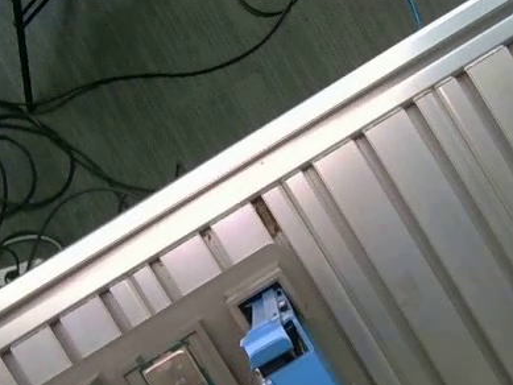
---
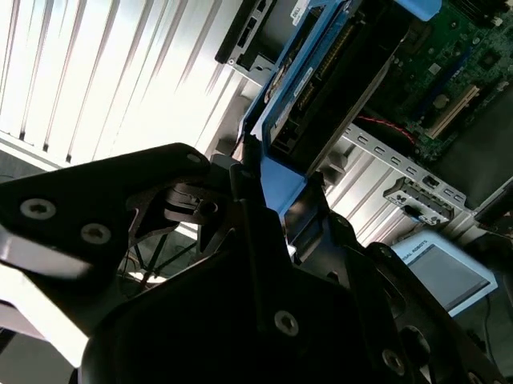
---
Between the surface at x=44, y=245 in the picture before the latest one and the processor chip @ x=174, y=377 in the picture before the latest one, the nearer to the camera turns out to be the processor chip @ x=174, y=377 in the picture before the latest one.
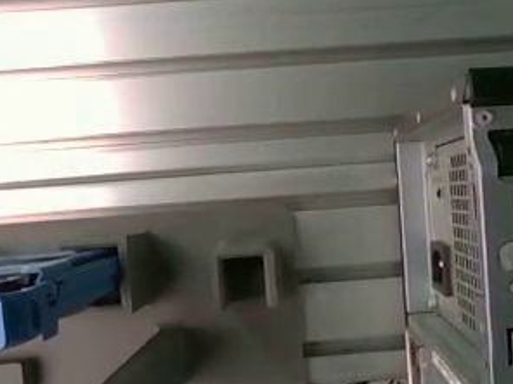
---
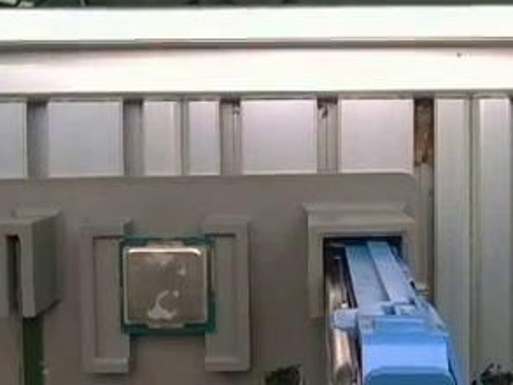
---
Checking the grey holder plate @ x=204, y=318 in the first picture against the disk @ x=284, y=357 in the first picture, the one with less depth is the disk.
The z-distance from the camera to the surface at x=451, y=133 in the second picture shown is 47.0 centimeters.
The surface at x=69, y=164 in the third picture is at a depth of 38.2 centimeters.
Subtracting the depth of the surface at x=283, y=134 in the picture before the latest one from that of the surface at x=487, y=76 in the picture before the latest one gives -17.6 centimeters.
